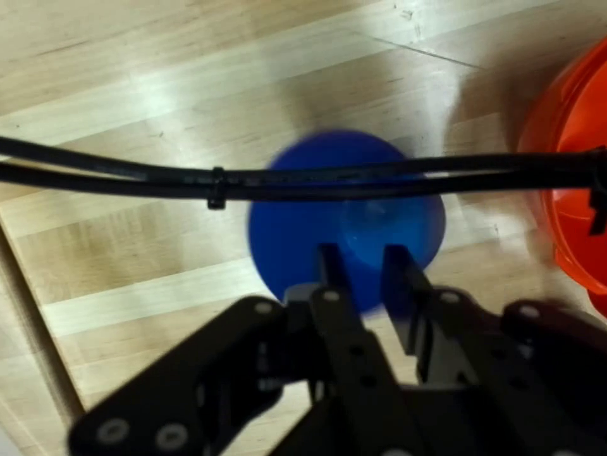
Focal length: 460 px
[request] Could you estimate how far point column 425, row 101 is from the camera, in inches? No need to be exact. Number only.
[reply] 11
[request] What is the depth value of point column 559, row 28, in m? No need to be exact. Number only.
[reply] 0.27
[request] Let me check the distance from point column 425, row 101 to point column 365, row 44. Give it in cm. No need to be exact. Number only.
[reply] 5
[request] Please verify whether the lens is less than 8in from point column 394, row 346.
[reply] No.
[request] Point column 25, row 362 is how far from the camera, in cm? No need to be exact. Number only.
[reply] 34
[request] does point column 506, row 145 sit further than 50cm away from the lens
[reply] No.
